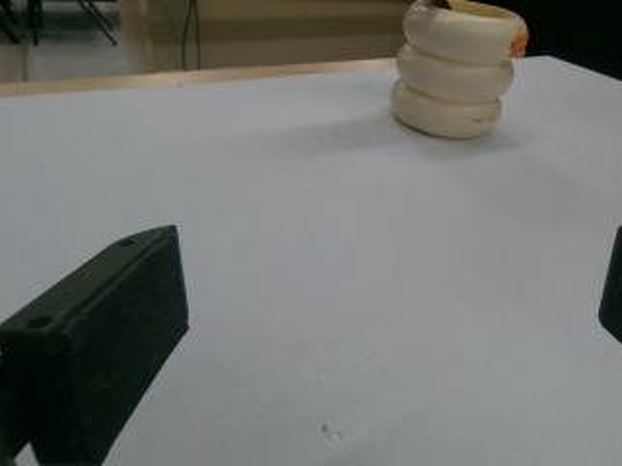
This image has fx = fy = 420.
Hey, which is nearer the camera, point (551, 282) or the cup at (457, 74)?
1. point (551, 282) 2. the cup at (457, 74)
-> 1
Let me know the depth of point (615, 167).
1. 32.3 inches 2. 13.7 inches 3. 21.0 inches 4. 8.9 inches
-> 2
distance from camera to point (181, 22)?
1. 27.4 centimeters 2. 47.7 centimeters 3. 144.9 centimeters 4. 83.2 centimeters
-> 3
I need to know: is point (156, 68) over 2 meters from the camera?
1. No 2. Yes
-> 1
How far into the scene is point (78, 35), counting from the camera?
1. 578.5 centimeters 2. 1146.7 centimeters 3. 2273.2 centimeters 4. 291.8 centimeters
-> 4
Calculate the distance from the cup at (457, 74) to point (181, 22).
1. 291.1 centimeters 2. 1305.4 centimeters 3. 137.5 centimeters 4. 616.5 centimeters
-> 3
